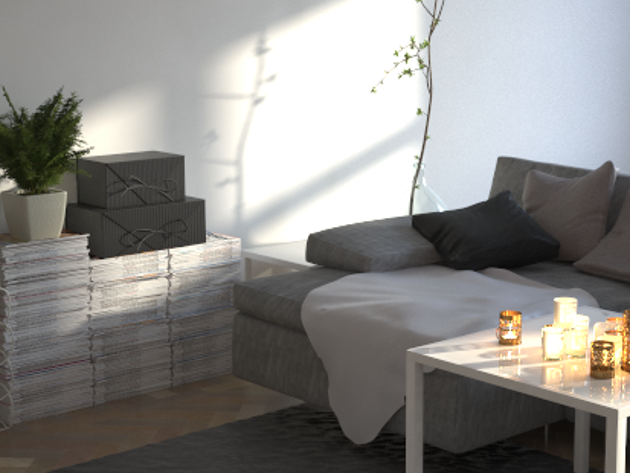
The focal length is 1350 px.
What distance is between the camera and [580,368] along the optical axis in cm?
325

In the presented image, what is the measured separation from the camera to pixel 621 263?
456 centimetres

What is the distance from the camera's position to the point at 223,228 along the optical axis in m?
5.25

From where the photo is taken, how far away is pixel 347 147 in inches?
220

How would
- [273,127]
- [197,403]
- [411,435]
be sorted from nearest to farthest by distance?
[411,435], [197,403], [273,127]

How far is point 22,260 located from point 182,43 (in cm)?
108

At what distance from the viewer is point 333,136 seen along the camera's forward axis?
554cm

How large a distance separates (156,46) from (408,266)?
1223 millimetres

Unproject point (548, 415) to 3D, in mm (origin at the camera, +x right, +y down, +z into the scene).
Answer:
(714, 548, 4106)

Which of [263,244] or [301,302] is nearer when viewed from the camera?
[301,302]

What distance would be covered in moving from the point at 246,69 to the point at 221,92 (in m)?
0.14

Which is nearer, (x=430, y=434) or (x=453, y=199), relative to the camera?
(x=430, y=434)

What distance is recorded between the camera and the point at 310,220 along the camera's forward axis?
5.53 m

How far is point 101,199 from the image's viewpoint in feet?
15.4

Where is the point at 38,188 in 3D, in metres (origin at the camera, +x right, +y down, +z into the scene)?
(-0.90, -0.16, 4.52)

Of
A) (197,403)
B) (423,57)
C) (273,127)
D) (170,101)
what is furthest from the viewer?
(423,57)

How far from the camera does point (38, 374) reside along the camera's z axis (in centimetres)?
453

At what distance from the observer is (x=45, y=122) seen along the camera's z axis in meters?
4.45

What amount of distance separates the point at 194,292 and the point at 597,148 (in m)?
2.62

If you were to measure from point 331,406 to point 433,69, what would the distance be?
6.90 ft

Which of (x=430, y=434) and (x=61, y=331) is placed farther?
(x=61, y=331)

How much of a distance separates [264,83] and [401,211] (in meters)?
0.75

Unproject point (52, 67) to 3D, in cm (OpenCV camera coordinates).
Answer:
(-89, -58, 470)
